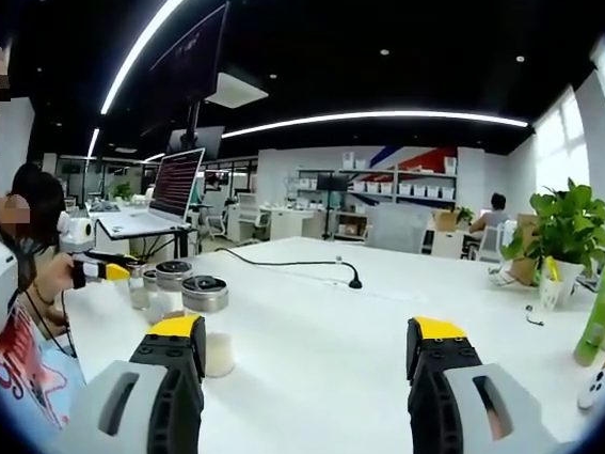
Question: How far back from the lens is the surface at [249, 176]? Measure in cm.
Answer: Approximately 564.4 centimeters

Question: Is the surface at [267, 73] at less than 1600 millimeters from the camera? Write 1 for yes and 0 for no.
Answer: 0

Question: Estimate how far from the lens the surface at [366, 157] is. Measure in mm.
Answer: Approximately 5164 millimeters

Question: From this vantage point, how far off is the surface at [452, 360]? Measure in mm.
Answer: Approximately 62 millimeters

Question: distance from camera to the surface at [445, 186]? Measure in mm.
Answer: Approximately 4242 millimeters

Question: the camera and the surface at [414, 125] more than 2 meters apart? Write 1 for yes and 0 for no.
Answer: 1

